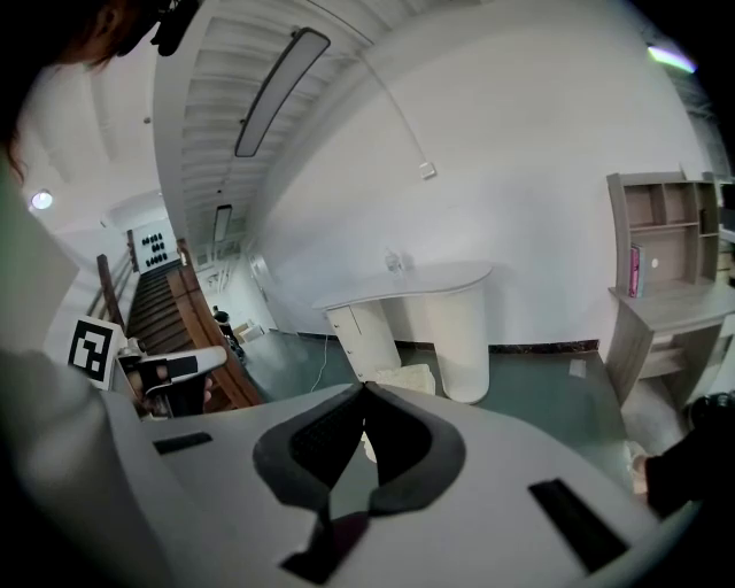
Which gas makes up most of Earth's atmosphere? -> Nitrogen
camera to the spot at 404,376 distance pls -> 72.0 centimetres or so.
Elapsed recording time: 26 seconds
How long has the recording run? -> 26 seconds
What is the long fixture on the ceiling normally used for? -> It is used to light the room.
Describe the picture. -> A fisheye view past a gripper's black fingers shows a white-walled room with a curved white desk, a wooden desk with shelves, and a staircase on the left.
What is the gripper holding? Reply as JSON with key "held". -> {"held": null}
